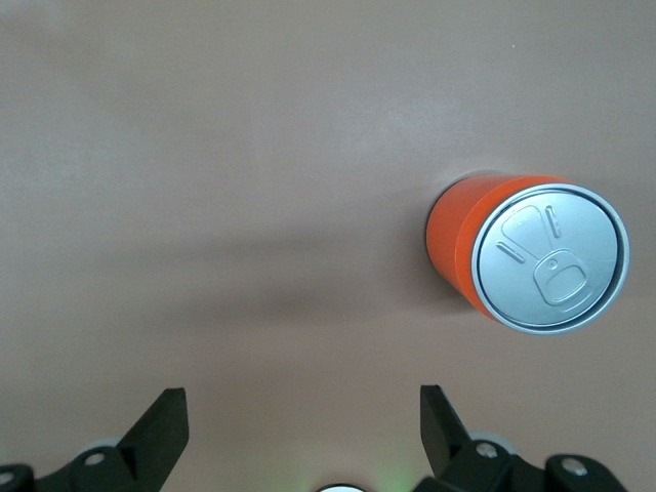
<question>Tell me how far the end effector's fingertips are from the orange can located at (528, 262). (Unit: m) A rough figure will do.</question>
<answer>That's about 0.34 m.</answer>
